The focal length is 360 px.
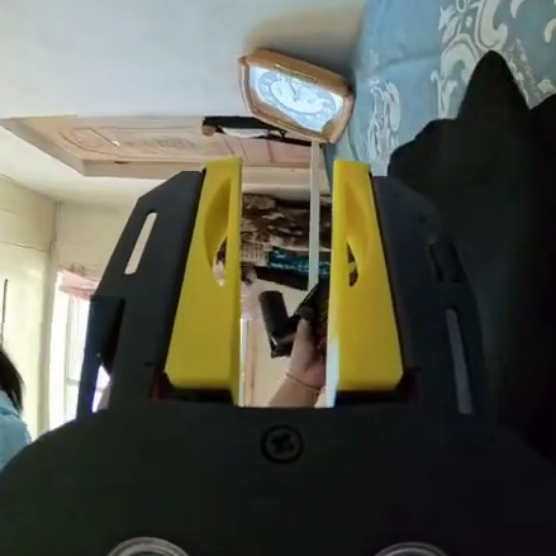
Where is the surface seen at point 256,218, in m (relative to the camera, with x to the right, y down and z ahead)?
(-0.145, -0.389, 2.335)

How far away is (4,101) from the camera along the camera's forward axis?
3.835 ft

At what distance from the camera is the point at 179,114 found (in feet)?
4.259

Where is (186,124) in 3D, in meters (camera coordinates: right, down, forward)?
(-0.432, -0.688, 1.498)

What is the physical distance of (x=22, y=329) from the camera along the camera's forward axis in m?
2.953

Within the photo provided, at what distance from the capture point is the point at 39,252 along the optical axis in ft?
10.085

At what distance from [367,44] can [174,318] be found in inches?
31.08

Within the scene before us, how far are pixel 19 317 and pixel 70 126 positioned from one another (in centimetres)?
224.1

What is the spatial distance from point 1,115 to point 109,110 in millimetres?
657

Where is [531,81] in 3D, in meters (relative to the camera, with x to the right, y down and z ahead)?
(0.194, -0.133, 0.196)

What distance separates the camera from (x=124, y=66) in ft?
3.089

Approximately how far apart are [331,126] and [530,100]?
0.900 meters

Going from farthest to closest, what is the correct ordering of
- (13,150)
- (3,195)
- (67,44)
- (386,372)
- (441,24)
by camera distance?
(3,195), (13,150), (67,44), (441,24), (386,372)

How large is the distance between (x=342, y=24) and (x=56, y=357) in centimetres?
397.0

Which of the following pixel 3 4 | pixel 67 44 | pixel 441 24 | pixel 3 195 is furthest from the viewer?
pixel 3 195

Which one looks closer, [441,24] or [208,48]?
[441,24]

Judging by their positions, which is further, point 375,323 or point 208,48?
point 208,48

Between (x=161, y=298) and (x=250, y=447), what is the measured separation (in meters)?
0.038

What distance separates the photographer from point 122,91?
1113mm

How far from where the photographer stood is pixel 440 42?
1.066 ft

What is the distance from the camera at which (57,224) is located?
3.230 meters

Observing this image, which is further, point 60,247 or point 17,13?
point 60,247

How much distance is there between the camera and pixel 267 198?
94.16 inches
